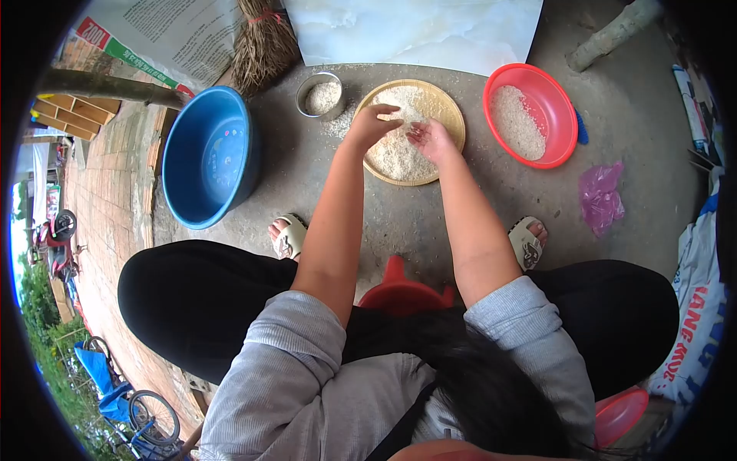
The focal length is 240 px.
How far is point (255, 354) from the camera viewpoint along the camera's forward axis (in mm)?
168

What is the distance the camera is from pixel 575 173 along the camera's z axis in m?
0.472

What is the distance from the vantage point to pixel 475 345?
0.188m

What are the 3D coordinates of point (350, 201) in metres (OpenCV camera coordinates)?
(-0.033, -0.040, 0.340)

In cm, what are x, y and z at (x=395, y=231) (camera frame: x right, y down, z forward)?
(5.4, 0.5, 58.3)

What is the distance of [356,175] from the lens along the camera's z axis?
1.186ft

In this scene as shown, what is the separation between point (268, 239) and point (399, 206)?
0.384 meters

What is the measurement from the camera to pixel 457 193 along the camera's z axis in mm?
339

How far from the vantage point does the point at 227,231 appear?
658mm

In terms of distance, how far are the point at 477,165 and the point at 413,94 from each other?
237 mm

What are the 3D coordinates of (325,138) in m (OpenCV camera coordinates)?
(-0.125, -0.236, 0.576)

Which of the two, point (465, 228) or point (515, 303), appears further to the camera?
point (465, 228)

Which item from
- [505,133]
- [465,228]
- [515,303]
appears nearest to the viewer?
[515,303]

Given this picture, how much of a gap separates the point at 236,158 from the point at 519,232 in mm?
820

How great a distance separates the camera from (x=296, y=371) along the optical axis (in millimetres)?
168

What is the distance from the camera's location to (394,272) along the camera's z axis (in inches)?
20.43

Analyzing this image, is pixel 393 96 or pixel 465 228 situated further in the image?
pixel 393 96

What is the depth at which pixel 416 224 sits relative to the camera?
570 mm

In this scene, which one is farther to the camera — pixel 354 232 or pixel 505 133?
pixel 505 133

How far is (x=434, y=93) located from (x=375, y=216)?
1.143ft

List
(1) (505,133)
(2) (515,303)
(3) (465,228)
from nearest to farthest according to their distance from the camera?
(2) (515,303)
(3) (465,228)
(1) (505,133)

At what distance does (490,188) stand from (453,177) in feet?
0.732

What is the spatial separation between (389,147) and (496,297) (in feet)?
1.431
